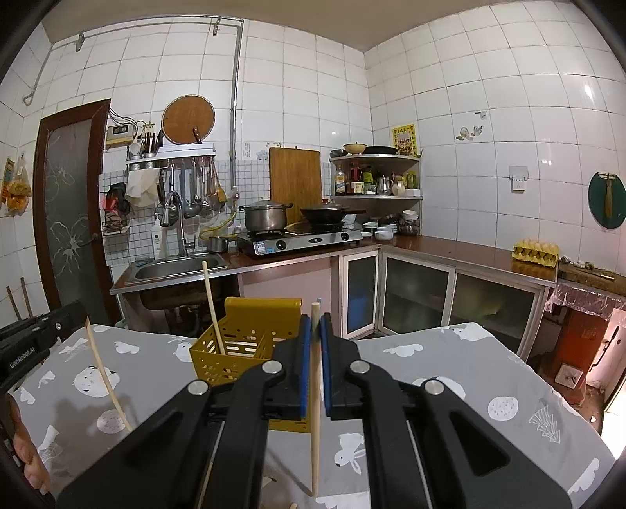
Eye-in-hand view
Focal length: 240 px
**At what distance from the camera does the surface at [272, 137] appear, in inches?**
63 inches

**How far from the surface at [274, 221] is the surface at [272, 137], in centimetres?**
74 centimetres

